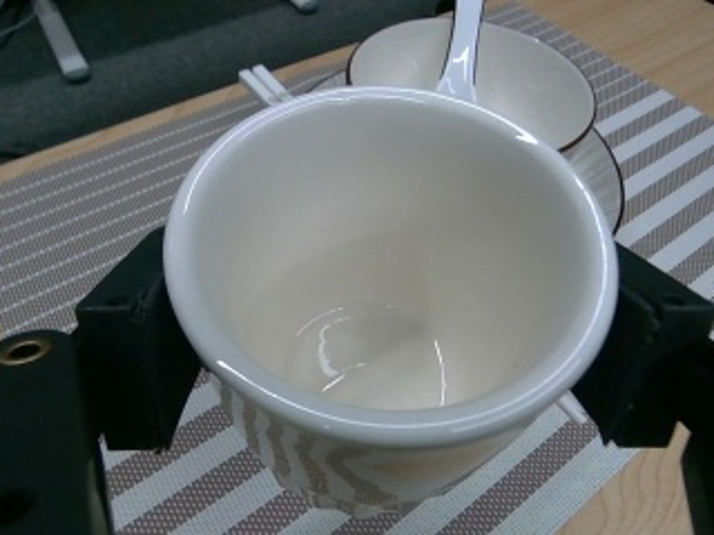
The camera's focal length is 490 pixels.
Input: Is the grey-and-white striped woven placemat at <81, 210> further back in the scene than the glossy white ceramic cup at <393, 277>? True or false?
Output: True.
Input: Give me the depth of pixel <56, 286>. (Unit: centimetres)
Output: 23.4 cm.
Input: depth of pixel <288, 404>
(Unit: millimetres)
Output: 61 mm.
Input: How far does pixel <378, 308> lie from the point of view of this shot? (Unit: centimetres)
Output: 13.8 cm.
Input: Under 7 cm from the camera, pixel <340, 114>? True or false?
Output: False.
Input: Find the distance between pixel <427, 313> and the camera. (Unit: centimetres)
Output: 13.1 cm.
